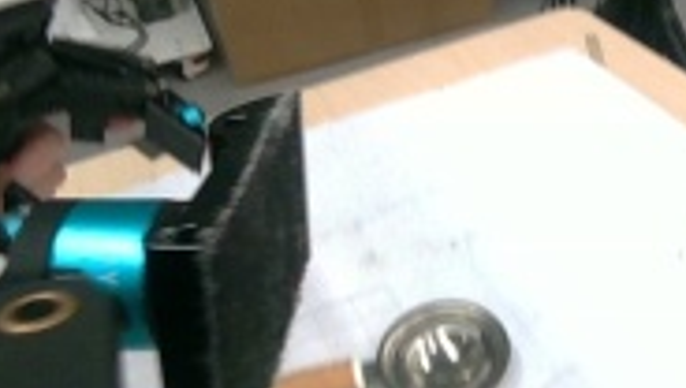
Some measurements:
### The surface at (344, 69): less than 120 inches from camera? (Y/N)
Y

### depth from camera for the surface at (523, 80)
[inches] Round it. Digits only.
27

### Any idea how far the surface at (523, 80) is from the surface at (352, 132)? [inches] Round it. Digits only.
6

### Measure the straight-line distance from the surface at (341, 128) to the surface at (587, 322). [inches] Round it. Digits only.
11

### Measure the surface at (344, 69) to the surface at (467, 132), straight line. [inches] Round it. Digits only.
59

### As seen in the photo, which lies farther from the camera: the surface at (587, 322) or the surface at (341, 128)?
surface at (341, 128)

### Can you tell me whether the surface at (512, 16) or the surface at (467, 132) is closer to the camera?
surface at (467, 132)

### If I'm looking through this camera, how far away is the surface at (352, 132)? [inches] Round it. Digits only.
26

